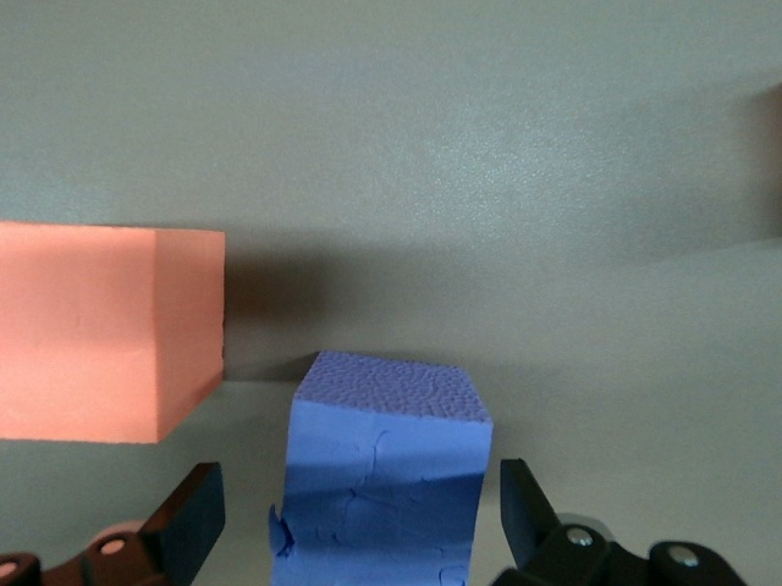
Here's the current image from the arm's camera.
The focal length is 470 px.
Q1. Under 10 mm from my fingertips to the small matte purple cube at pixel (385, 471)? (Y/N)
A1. N.

